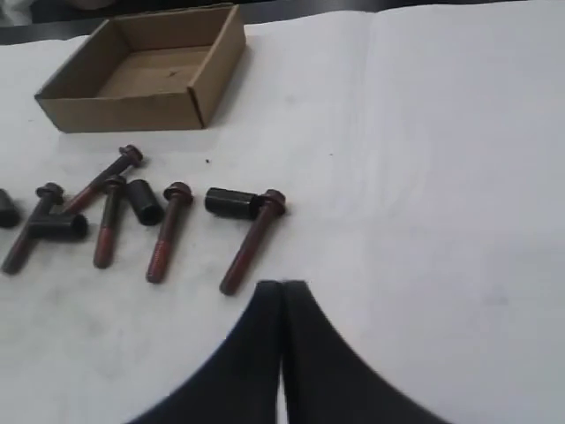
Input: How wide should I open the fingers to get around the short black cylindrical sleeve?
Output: Roughly 0.7 inches.
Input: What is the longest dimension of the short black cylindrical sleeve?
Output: 1.5 inches or so.
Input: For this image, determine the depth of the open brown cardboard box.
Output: 14.5 inches or so.
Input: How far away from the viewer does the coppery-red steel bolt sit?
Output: Its depth is about 10.4 inches.
